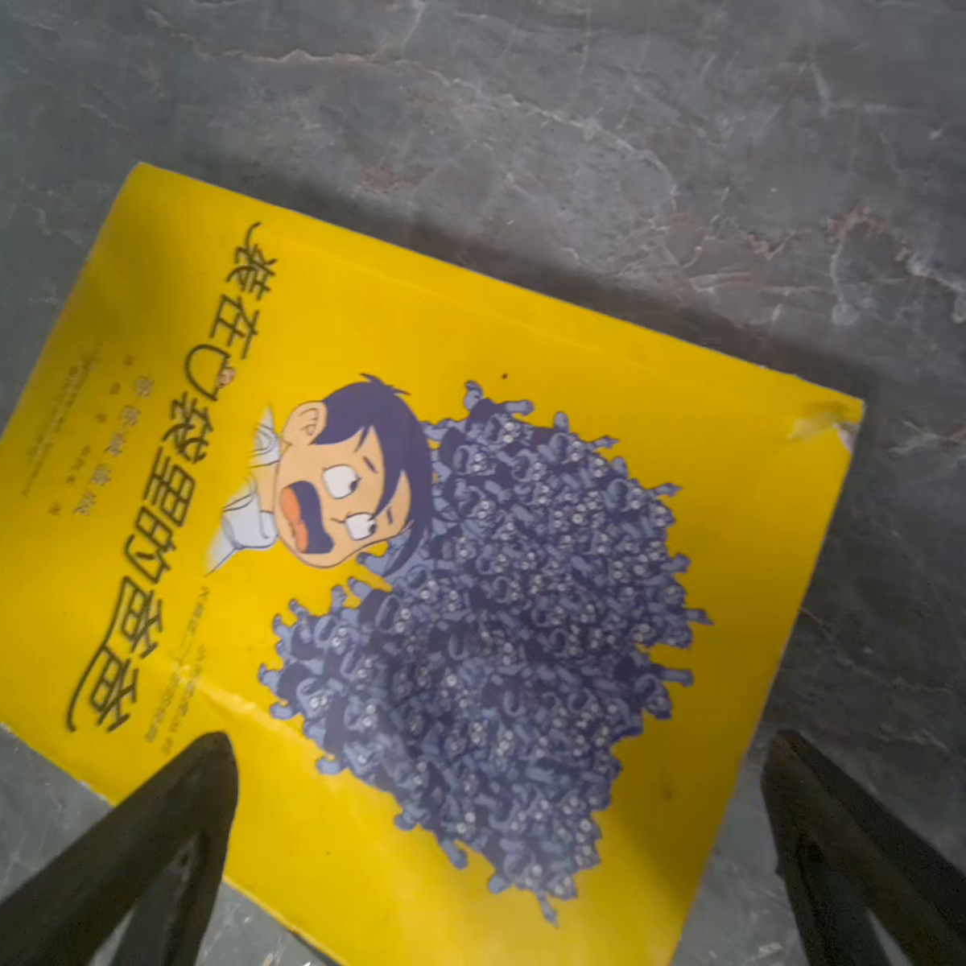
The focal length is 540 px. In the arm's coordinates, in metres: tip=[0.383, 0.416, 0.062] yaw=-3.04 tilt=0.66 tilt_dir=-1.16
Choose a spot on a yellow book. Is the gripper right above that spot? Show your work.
Yellow book: pixel (410, 350)
Going straight down, the gripper lands at: (527, 738)
Gap right in the image ≈ -0.029 m
Gap up in the image ≈ 0.082 m
Image right, in the arm's axes = (cos(yaw), sin(yaw)) = (cos(-3.04), sin(-3.04)) = (-0.995, -0.101)
Image up, in the arm's axes = (-sin(yaw), cos(yaw)) = (0.101, -0.995)
Move = gap right * image right + gap up * image up = -0.029 * (-0.995, -0.101) + 0.082 * (0.101, -0.995) = (0.037, -0.079) m
Target = tip + move = (0.383, 0.416) + (0.037, -0.079) = (0.420, 0.337) m
Length of the move = sqrt(0.037^2 + (-0.079)^2) = 0.087 m
Lined up (within 0.02 m)? 0.087 >= 0.02, so no
